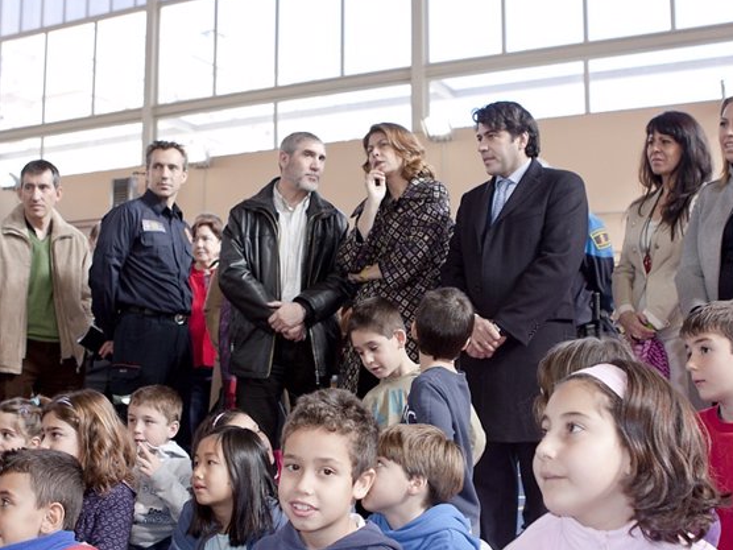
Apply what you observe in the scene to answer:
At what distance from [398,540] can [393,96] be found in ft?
25.4

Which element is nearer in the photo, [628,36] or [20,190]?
[20,190]

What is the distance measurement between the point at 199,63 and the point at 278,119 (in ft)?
4.47

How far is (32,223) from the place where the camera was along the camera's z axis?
15.8ft

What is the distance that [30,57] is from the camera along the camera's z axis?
12.3 meters

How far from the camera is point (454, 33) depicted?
9469 millimetres

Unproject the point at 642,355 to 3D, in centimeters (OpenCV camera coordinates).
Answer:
(99, 29, 333)

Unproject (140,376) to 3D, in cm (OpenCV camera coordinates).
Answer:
(-104, 47, 423)

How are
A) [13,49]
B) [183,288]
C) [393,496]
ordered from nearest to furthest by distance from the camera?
[393,496] < [183,288] < [13,49]

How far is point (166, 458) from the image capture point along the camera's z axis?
3.43 meters

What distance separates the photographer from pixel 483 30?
9.36 m

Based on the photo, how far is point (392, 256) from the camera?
3502 millimetres

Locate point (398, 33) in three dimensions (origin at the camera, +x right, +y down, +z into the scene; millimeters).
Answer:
(339, -2535, 9740)

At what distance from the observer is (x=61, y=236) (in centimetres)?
480

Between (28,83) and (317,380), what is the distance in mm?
9900

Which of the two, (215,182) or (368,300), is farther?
(215,182)

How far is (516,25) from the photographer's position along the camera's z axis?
9.18m

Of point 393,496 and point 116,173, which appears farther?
point 116,173

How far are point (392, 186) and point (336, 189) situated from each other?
5.98m

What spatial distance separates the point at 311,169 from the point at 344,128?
20.2 ft

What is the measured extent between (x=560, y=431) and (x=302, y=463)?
73 centimetres

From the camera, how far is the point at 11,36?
12387 millimetres

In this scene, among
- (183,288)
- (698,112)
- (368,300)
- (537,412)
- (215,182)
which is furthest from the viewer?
(215,182)
